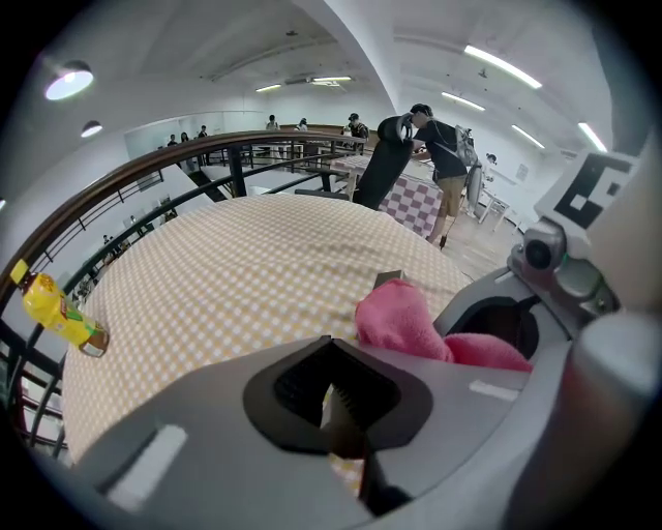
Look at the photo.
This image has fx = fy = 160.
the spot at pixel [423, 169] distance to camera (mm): 1182
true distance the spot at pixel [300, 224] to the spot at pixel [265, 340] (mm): 290
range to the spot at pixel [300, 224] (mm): 395
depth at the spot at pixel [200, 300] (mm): 212
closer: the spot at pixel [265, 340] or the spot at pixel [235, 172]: spot at pixel [265, 340]
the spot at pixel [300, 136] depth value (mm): 1011
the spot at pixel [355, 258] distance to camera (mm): 320
